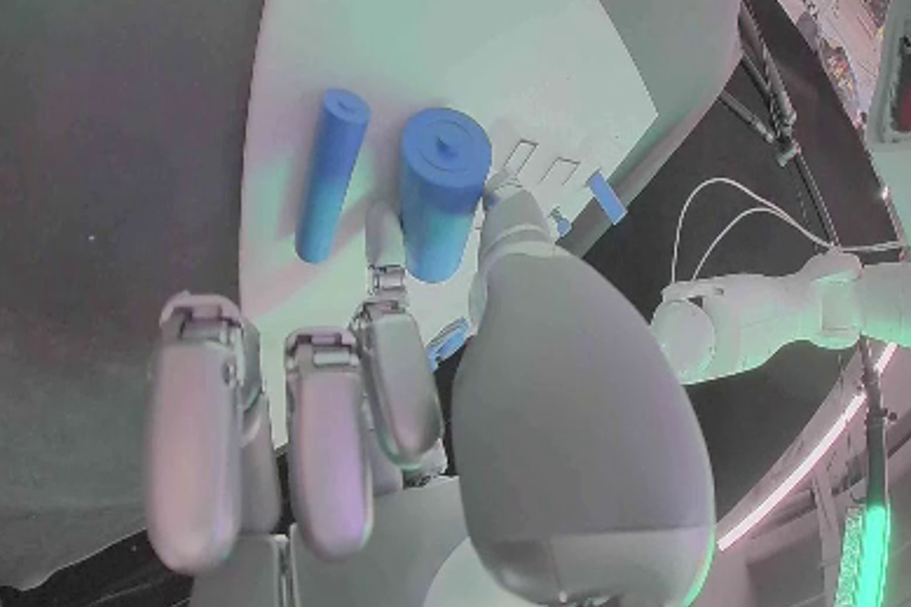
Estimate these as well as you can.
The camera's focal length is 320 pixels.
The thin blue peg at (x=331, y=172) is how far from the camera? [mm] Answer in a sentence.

The distance between the camera and the thin blue peg at (x=331, y=172) comes out to 83 mm.

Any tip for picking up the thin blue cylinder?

Grip it around its sides near the middle and lift it straight up so it doesn't tip over.

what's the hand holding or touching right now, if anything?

The thicker blue cylinder

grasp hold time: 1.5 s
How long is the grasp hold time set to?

The grasp hold time is 1.5 s.

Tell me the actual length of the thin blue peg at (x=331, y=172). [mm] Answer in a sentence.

The actual length of the thin blue peg at (x=331, y=172) is close to 48 mm.

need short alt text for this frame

A robotic hand reaches around a thick blue cylinder on a pale surface, with a thinner blue cylinder beside it.

